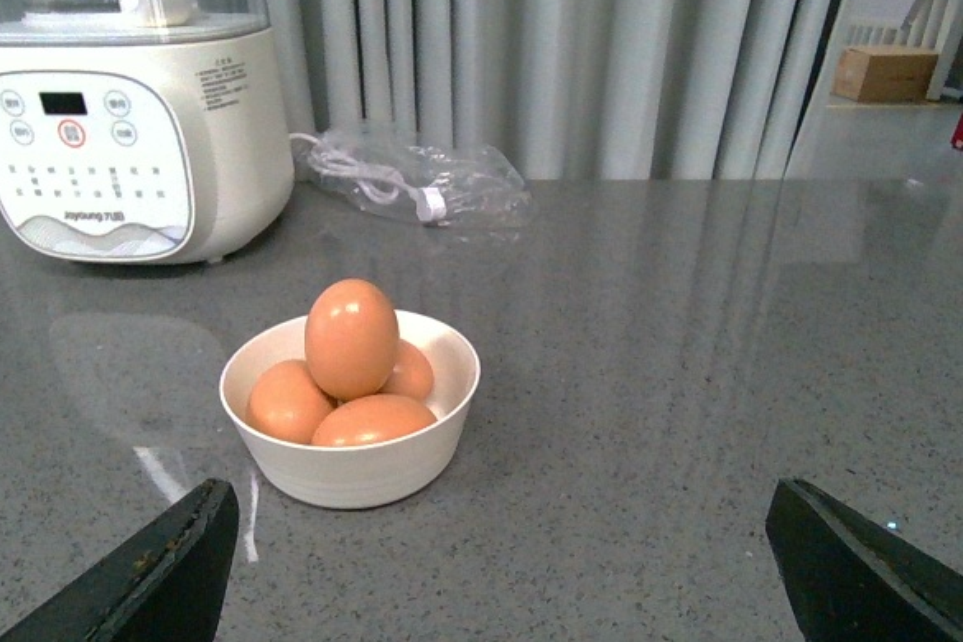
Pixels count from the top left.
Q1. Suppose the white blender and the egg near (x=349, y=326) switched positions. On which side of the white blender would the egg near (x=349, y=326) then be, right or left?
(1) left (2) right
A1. 1

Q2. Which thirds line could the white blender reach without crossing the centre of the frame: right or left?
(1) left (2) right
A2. 1

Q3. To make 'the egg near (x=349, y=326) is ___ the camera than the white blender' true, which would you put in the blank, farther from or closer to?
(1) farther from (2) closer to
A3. 2

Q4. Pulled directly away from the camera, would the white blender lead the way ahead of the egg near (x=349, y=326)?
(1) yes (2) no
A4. 1

